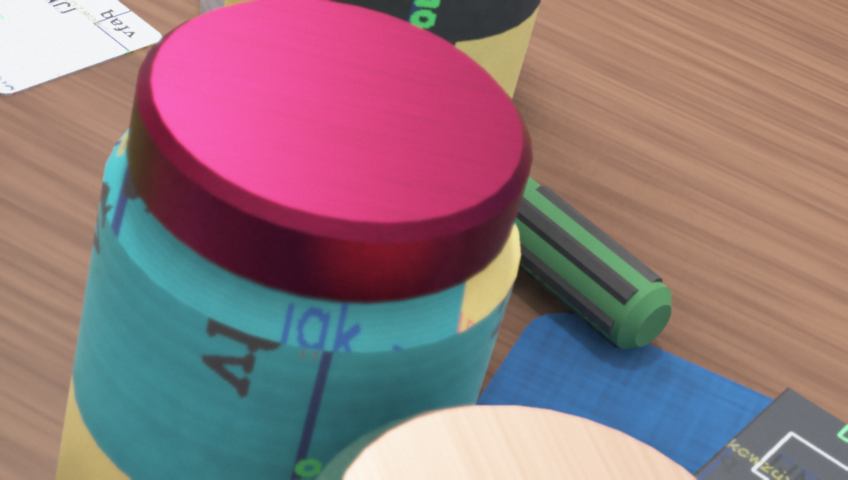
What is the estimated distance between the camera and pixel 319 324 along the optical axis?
0.992 feet

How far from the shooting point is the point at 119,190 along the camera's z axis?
31.7 cm

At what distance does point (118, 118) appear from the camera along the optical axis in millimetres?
538

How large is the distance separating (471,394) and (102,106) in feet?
0.769

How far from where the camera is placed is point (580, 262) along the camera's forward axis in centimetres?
50.2

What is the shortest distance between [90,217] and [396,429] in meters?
0.233

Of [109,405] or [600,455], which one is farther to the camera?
[109,405]

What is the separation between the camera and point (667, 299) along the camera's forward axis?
1.640ft

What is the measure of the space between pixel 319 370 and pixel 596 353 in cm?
20.7

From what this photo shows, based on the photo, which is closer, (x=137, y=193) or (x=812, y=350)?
(x=137, y=193)

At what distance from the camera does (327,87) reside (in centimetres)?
31.8

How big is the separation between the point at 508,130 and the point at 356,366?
1.70 inches

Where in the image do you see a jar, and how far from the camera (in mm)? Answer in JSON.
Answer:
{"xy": [292, 245], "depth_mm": 294}

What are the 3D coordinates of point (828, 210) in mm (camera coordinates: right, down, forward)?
(108, -8, 575)

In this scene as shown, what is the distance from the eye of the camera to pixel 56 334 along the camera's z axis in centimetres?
47.0

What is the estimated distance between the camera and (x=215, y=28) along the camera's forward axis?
32.3 centimetres

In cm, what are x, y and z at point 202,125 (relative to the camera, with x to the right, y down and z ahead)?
(-3.1, -1.6, 30.3)

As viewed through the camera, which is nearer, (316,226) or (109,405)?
(316,226)
